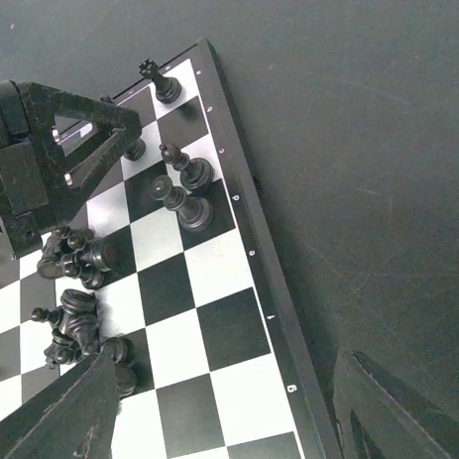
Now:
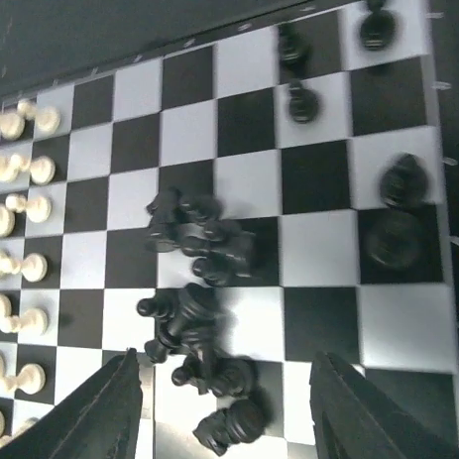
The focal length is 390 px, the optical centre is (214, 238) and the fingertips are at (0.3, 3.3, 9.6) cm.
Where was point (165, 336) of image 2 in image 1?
[58, 336]
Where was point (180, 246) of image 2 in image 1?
[60, 262]
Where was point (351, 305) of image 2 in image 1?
[182, 266]
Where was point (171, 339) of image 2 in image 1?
[63, 337]
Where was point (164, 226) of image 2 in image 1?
[52, 255]
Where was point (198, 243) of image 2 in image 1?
[70, 254]
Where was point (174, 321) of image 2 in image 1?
[63, 321]
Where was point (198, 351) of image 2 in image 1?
[77, 333]
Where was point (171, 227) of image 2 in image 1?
[56, 255]
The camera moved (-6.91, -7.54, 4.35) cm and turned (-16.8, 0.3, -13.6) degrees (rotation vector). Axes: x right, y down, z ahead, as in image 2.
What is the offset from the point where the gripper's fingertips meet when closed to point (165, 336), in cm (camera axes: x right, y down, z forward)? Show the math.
In image 1: (58, 336)
Lens distortion: small
Corrected for the turn = (58, 336) rotated by (16.8, -0.3, 13.6) degrees = (53, 182)
Shift in y = 182 - 336 = -154 px
Pixels from centre = 182 - 238 = -56 px
Depth = (focal length · move down - pixels from centre · move ahead) / shift = (390 · (-7.54) - (-56) · 4.35) / (-154) = (-2940.6 - (-243.6)) / (-154) = -2697 / (-154) = 17.5 cm
Right of the camera = (x - centre x) · depth / focal length = (165 - 214) · 17.5 / 390 = -2.2 cm
Down from the camera = (y - centre y) · depth / focal length = (336 - 238) · 17.5 / 390 = 4.4 cm
From the fingertips = (right, down, depth) - fingertips = (-2.2, 4.4, 17.5) - (0.3, 3.3, 9.6) = (-2.5, 1.1, 7.9) cm
Between the fingers? no
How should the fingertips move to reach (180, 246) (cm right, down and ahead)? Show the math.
In image 1: (60, 262)
Lens distortion: small
Corrected for the turn = (60, 262) rotated by (16.8, -0.3, 13.6) degrees = (64, 108)
Shift in y = 108 - 246 = -138 px
Pixels from centre = 108 - 238 = -130 px
Depth = (focal length · move down - pixels from centre · move ahead) / shift = (390 · (-7.54) - (-130) · 4.35) / (-138) = (-2940.6 - (-565.5)) / (-138) = -2375.1 / (-138) = 17.2 cm
Right of the camera = (x - centre x) · depth / focal length = (180 - 214) · 17.2 / 390 = -1.5 cm
Down from the camera = (y - centre y) · depth / focal length = (246 - 238) · 17.2 / 390 = 0.4 cm
From the fingertips = (right, down, depth) - fingertips = (-1.5, 0.4, 17.2) - (0.3, 3.3, 9.6) = (-1.8, -2.9, 7.6) cm
Between the fingers? no
